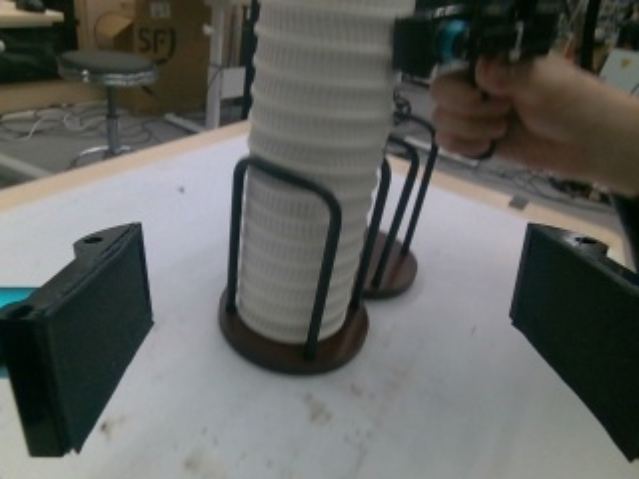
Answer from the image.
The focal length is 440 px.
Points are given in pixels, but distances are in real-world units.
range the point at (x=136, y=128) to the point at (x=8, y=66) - 0.73 m
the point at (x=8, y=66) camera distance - 2.17 m
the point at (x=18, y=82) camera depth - 2.23 m
